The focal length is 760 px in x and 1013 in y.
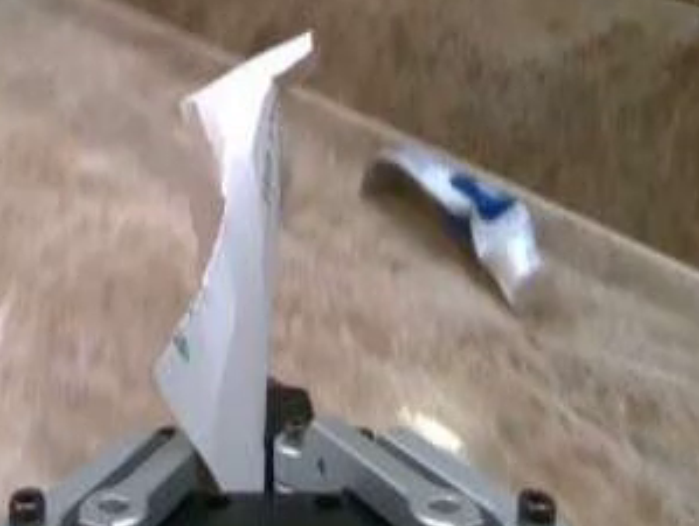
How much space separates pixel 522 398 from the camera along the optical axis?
16.35 inches

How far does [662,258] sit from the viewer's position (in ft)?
1.709

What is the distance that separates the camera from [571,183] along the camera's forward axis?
540 mm

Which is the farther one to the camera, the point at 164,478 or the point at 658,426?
the point at 658,426

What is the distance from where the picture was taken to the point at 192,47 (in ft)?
2.226

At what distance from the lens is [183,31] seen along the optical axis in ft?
2.265

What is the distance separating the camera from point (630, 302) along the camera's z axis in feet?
1.598

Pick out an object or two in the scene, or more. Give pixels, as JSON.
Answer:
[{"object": "thin white packet", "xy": [234, 263]}]

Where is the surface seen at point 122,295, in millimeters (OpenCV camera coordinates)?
(-129, 15, 423)

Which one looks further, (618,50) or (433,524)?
(618,50)

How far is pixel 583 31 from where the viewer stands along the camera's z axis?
0.510 meters

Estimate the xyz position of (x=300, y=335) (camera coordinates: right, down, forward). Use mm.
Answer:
(-28, 29, 423)

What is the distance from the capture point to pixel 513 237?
0.467m

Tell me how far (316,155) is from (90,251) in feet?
0.615

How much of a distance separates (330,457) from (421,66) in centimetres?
43.8

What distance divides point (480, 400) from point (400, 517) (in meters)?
0.279

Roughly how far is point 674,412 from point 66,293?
1.064 feet
